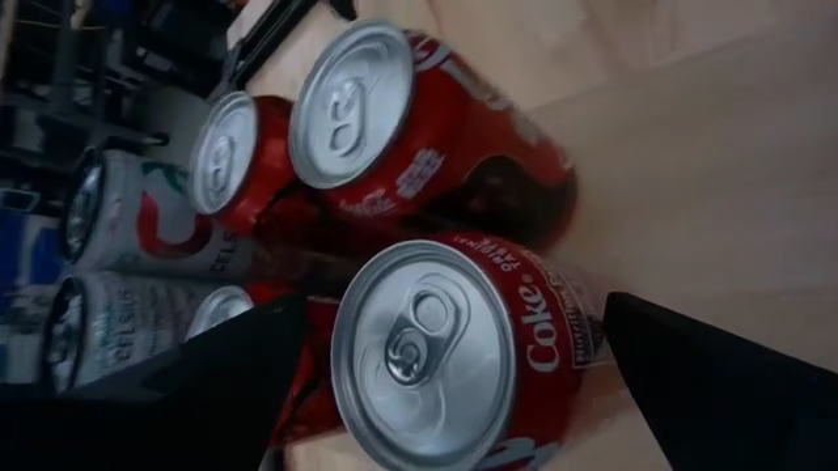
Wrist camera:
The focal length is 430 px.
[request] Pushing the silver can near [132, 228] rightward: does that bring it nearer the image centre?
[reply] Yes.
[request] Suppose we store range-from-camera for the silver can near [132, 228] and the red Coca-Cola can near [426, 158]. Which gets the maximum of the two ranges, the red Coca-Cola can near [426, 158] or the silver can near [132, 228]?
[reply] The silver can.
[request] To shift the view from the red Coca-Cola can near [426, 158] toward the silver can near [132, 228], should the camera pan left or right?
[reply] Left.
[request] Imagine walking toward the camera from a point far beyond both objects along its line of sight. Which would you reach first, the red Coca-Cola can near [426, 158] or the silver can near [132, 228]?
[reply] The silver can.
